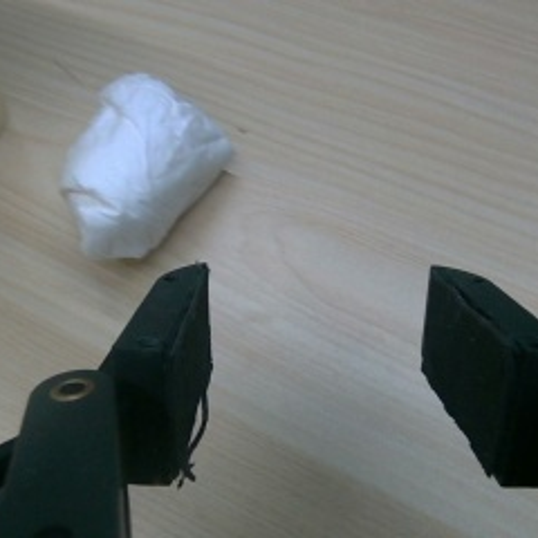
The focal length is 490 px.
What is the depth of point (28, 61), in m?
0.229
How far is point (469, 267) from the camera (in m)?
0.180
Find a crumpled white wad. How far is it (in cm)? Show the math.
Location: (140, 164)
Edge pixels: (82, 133), (182, 213)
Apparent span = √((182 − 82)² + (213 − 133)²) = 128 px
True span ≈ 4.1 cm
Depth = focal length × true span ÷ apparent span = 490 × 4.1 ÷ 128 = 15.7 cm
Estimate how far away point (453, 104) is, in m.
0.227
